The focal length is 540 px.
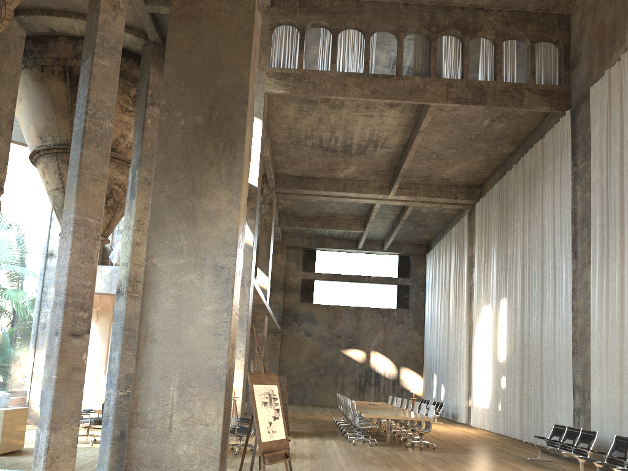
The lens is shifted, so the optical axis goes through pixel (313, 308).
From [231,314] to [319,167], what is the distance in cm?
1498

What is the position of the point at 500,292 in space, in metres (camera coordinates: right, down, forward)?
(6.20, -0.54, 17.89)

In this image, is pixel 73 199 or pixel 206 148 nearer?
pixel 73 199

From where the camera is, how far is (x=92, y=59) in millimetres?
5938

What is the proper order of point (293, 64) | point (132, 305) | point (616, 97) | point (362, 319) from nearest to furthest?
point (132, 305) → point (616, 97) → point (293, 64) → point (362, 319)

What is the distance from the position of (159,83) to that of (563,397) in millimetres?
11316

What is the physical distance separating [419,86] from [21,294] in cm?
4101

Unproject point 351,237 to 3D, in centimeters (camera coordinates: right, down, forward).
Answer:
(206, -396, 2989)

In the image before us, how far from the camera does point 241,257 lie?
271 inches

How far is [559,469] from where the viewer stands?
10719 millimetres

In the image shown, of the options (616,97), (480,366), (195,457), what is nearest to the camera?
(195,457)

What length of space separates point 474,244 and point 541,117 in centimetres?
686

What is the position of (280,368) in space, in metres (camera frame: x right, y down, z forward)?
(-1.85, 3.31, 29.78)

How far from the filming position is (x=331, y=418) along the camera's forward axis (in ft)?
67.9

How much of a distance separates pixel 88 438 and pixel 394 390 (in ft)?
69.8

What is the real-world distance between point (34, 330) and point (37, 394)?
1294 inches

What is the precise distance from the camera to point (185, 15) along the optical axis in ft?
22.4

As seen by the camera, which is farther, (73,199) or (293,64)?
(293,64)

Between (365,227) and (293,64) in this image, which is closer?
(293,64)

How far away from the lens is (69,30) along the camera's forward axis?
7892 millimetres

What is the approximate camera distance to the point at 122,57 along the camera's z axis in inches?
326

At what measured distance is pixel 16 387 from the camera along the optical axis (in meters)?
44.2

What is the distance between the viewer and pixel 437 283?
2682 centimetres
